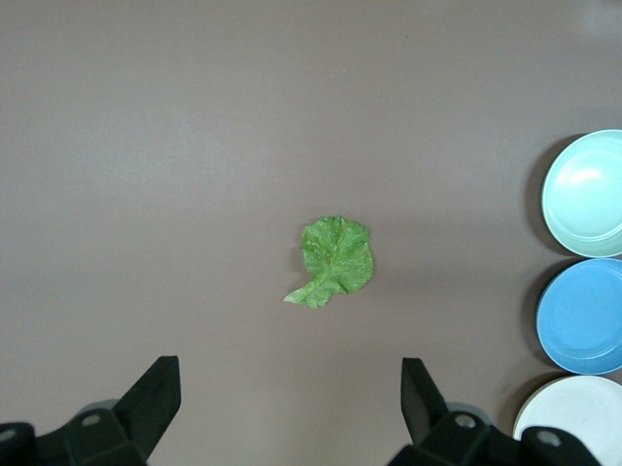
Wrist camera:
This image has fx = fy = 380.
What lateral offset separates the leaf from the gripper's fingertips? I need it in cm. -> Right 4.7 centimeters
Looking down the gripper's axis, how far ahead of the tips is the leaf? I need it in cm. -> 43.0 centimeters
